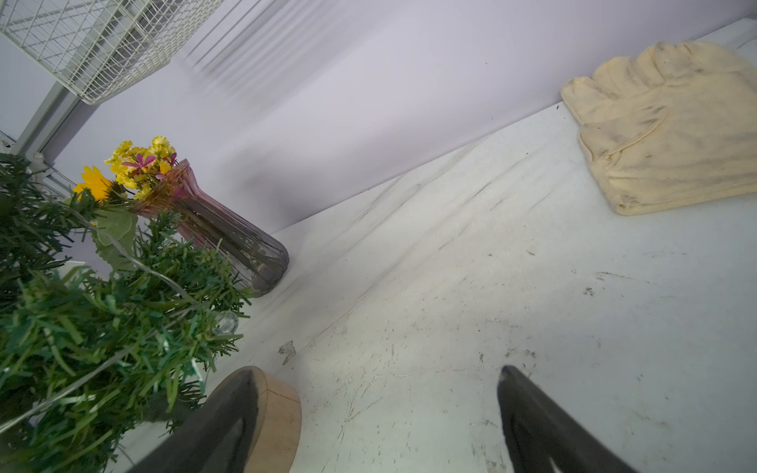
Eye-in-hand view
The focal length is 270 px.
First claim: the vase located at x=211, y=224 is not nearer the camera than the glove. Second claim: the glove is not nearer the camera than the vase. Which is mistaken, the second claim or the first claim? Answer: The second claim.
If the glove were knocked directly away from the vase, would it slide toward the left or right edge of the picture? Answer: Right.
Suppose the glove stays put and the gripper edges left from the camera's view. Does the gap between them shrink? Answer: No.
